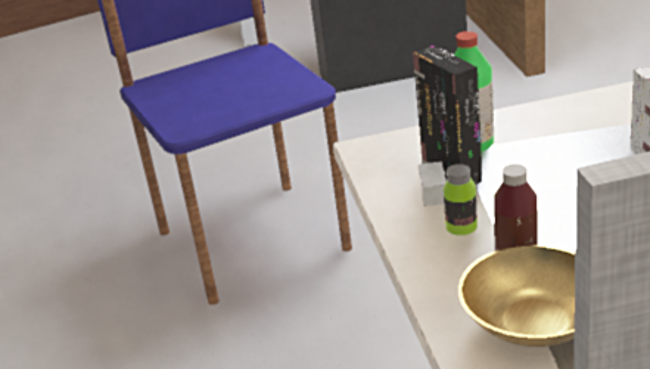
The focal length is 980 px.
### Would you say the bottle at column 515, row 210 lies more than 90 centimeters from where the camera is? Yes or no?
Yes.

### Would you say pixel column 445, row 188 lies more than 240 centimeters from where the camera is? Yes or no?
No.

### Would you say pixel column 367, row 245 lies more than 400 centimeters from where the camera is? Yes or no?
No.

